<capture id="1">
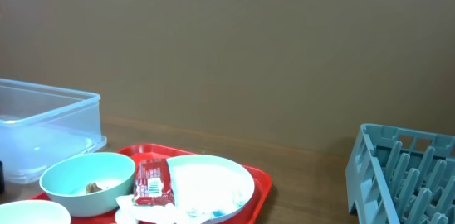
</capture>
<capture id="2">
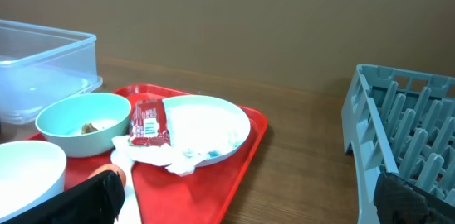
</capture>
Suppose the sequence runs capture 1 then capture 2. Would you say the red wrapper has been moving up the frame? Yes
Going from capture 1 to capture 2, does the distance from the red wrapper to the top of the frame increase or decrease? Decrease
